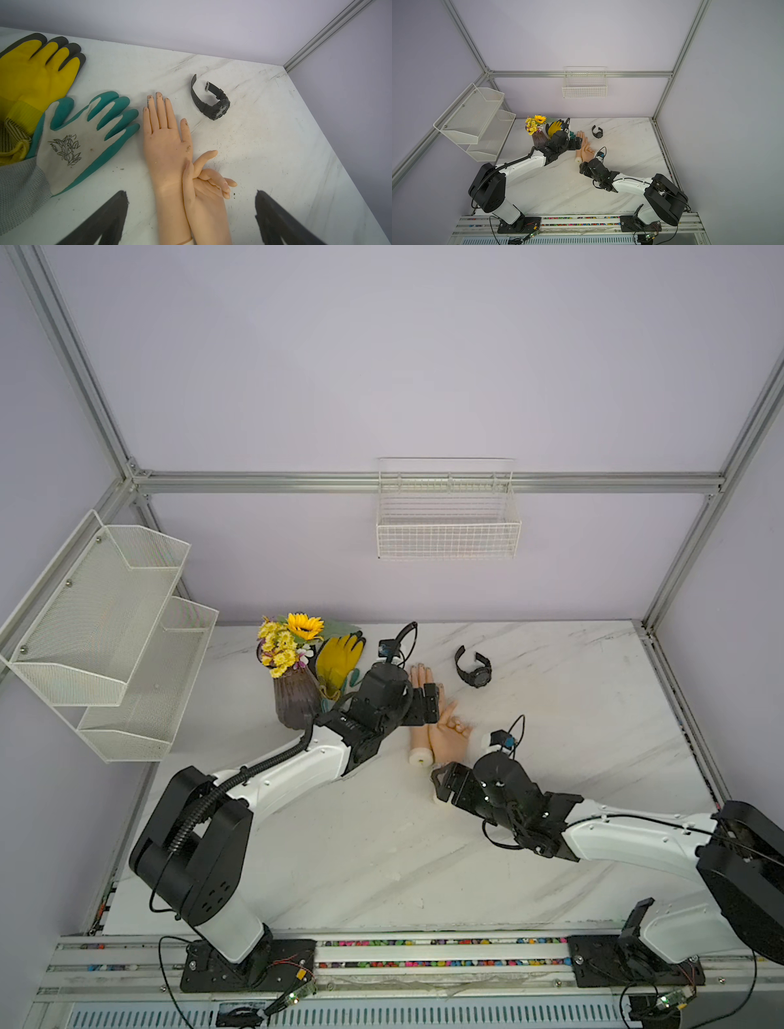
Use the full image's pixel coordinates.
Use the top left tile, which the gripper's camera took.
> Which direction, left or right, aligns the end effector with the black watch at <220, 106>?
The answer is right.
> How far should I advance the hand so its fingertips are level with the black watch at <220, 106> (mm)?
217 mm or so.
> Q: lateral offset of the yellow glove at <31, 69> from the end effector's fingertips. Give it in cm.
Close to 26.4 cm to the left.
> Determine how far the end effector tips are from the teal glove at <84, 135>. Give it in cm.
20.6 cm away.
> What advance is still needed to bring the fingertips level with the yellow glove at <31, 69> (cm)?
About 17.3 cm.
